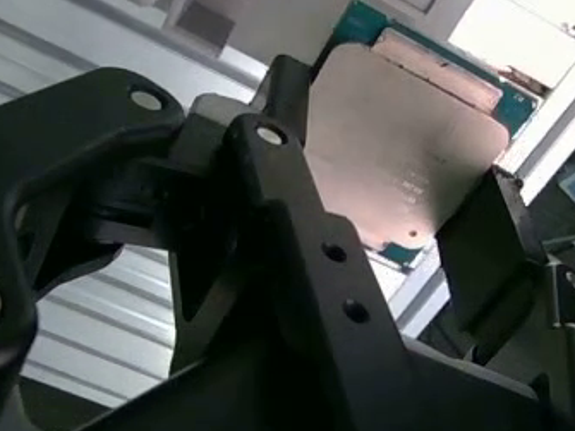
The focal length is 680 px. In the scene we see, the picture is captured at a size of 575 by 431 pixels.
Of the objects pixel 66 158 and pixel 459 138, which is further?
pixel 459 138

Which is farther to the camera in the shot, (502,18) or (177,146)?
(502,18)

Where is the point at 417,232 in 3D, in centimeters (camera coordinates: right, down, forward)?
(3.1, 0.4, 16.0)

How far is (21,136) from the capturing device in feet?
0.290

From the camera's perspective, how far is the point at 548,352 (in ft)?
0.333

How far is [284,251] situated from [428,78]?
0.068 metres

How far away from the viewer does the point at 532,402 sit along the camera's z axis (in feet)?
0.303

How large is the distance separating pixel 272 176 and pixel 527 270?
2.25 inches

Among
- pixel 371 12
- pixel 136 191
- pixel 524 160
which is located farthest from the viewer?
pixel 524 160

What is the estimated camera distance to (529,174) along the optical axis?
42.1 cm

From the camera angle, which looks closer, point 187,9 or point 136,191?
point 136,191

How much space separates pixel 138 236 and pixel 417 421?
5.6 centimetres

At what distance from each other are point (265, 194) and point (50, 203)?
2.8 cm

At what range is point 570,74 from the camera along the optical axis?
379 mm

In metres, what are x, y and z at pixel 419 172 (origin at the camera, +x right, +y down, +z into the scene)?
(0.030, -0.010, 0.150)

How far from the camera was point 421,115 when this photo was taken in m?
0.141

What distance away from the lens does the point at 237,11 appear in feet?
1.226

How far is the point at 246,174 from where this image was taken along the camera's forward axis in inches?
3.91

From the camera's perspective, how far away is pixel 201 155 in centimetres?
11.1

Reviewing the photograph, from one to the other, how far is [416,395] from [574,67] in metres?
0.355

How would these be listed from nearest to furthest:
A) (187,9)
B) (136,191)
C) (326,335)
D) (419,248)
(326,335)
(136,191)
(419,248)
(187,9)

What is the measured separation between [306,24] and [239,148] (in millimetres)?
286

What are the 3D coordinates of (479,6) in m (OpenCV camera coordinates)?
(0.106, -0.115, 0.361)
